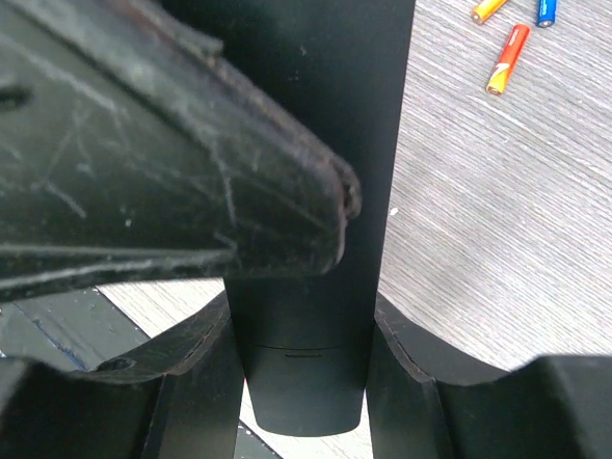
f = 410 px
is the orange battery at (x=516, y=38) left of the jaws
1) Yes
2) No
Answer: 2)
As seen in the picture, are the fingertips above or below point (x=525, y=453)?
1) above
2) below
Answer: 1)
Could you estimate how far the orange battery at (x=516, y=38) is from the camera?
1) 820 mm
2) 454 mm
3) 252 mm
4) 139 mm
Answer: 3)
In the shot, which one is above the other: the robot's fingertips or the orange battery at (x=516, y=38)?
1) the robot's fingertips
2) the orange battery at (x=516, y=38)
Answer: 2)
